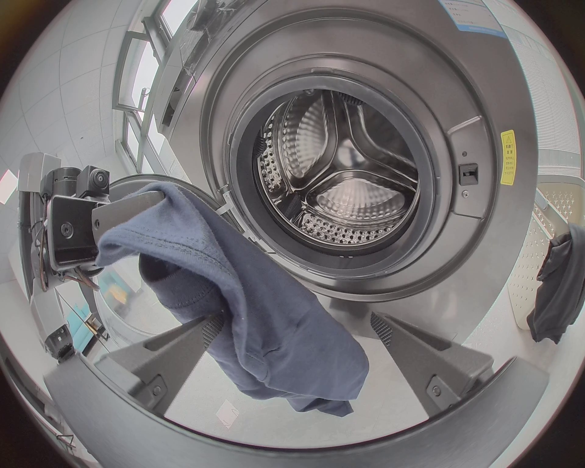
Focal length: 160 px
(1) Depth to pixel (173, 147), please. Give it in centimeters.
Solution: about 29.3cm
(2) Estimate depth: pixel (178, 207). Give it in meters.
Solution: about 0.076m
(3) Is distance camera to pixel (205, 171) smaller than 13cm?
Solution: no
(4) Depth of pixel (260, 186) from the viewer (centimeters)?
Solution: about 34.5cm
